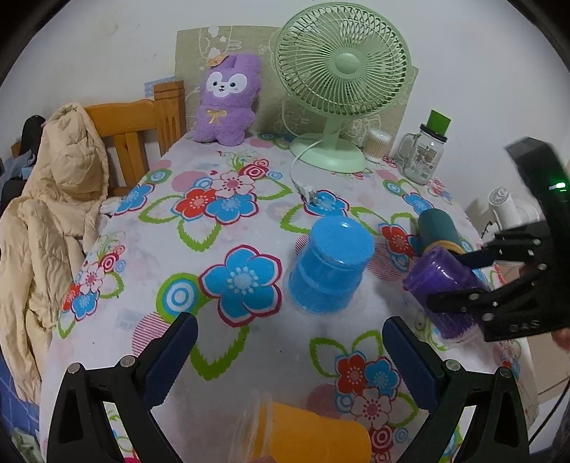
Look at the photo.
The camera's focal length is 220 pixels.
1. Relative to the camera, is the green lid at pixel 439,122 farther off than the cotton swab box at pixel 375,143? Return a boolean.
false
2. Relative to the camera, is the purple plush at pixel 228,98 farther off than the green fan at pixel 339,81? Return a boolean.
true
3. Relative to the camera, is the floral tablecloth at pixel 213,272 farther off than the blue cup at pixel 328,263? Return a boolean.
true
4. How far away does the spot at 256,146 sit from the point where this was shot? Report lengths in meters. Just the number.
0.46
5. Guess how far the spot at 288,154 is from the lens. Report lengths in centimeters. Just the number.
45
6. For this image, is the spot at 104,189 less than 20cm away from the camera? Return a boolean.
false
